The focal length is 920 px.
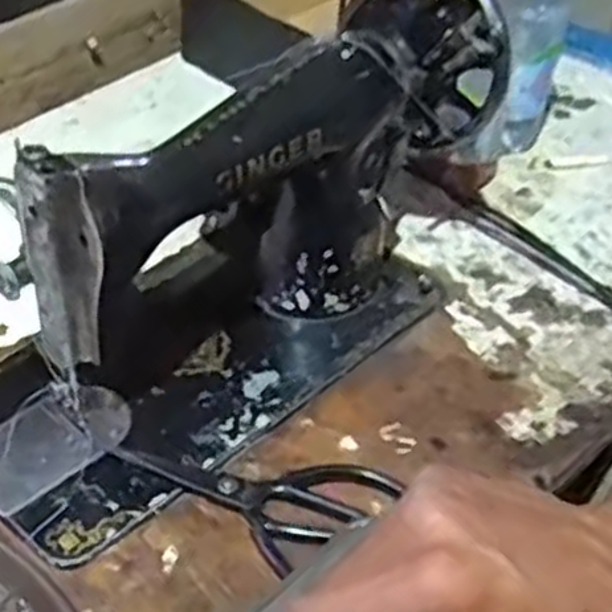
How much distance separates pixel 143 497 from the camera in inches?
21.60

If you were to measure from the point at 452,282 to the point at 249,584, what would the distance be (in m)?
0.314

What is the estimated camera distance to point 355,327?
27.17 inches

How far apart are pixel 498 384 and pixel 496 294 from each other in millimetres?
96

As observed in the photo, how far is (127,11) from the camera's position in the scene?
1091 millimetres

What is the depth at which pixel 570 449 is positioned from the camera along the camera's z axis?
0.619m

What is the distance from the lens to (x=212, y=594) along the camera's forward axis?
501mm

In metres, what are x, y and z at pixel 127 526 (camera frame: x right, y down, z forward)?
(-0.105, 0.131, 0.531)

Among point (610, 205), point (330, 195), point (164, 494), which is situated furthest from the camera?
point (610, 205)

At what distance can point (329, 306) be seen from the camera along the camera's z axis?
2.278ft

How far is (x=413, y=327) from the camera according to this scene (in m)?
0.690

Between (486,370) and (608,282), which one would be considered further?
(608,282)

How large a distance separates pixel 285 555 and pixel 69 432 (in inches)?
6.49

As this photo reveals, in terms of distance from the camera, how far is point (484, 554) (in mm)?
312

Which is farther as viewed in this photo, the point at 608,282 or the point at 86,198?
the point at 608,282

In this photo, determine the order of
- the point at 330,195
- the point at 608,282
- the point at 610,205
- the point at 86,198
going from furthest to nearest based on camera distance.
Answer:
the point at 610,205, the point at 608,282, the point at 330,195, the point at 86,198

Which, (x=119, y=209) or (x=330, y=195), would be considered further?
(x=330, y=195)

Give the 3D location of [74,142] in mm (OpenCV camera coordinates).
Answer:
(-211, -149, 838)

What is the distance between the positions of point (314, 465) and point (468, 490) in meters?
0.228

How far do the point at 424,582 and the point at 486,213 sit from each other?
20.27 inches

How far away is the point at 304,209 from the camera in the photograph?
66.0 cm

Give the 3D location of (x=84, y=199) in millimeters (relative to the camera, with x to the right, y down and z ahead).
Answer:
(-115, -55, 475)

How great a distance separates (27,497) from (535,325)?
38.2 cm
